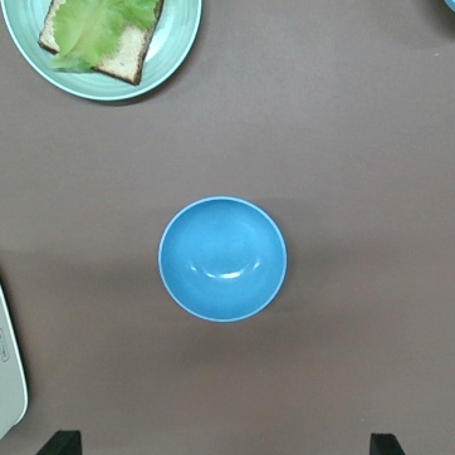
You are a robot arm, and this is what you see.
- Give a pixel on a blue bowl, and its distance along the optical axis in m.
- (221, 260), 0.553m
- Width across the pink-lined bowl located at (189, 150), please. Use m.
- Pink-lined bowl not found
